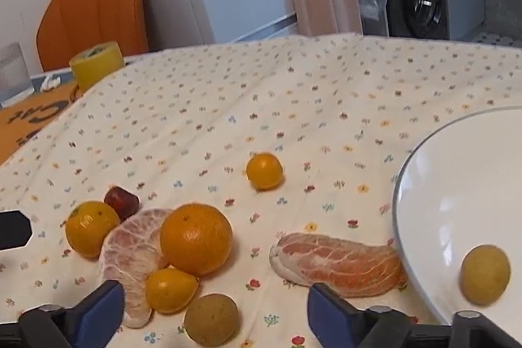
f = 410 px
Operator: Is the dark red fruit at pixel (x=122, y=201) farther from the camera than the kumquat, or is it the other way around?
Robot: dark red fruit
Operator: What's the grasp width for the small orange (metres)?
Robot: 0.025
Operator: Compute the depth of the brownish round fruit at pixel (x=211, y=320) in camera coordinates. Use metres.
Robot: 0.193
Operator: What distance is the yellow-green fruit at pixel (x=484, y=274) from the camera at (metres)?
Robot: 0.156
Operator: Camera-to-white plate range (metres)?
Robot: 0.219
